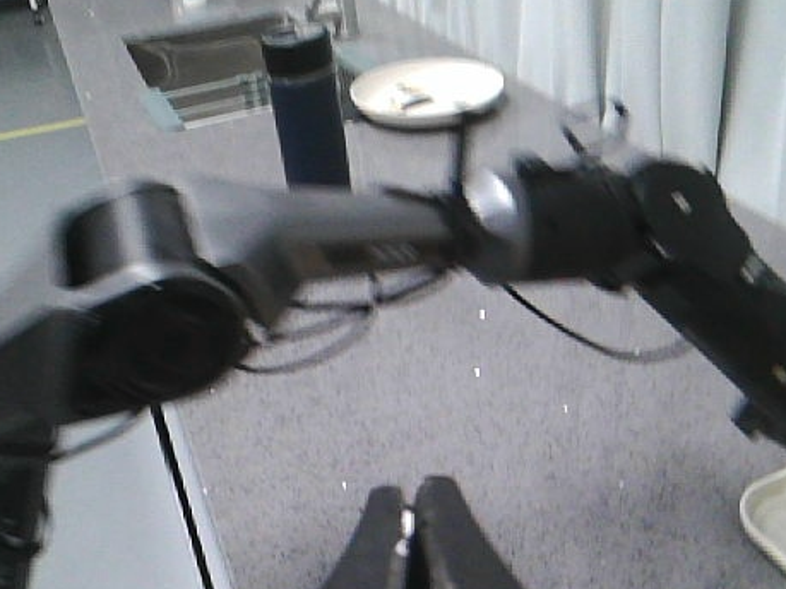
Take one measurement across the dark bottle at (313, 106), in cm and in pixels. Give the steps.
Actual span ≈ 6.3 cm
Edge pixels: (275, 112), (337, 103)
Span in pixels = √((337 − 275)² + (112 − 103)²) = 63 px
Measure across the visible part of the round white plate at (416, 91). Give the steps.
Actual span ≈ 22.7 cm
Edge pixels: (350, 92), (500, 92)
Span in pixels = 500 − 350 = 150 px
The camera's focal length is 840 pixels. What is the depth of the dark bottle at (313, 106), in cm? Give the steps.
Depth = focal length × actual span ÷ span in pixels = 840 × 6.3 ÷ 63 = 84.0 cm
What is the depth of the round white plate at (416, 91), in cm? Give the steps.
Depth = focal length × actual span ÷ span in pixels = 840 × 22.7 ÷ 150 = 127.1 cm
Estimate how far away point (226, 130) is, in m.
1.232
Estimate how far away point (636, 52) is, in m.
1.011
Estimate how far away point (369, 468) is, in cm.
63.3
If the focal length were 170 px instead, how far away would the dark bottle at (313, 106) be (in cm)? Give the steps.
Depth = focal length × actual span ÷ span in pixels = 170 × 6.3 ÷ 63 = 17.0 cm
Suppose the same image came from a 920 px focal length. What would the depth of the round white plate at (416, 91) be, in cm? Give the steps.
Depth = focal length × actual span ÷ span in pixels = 920 × 22.7 ÷ 150 = 139.2 cm
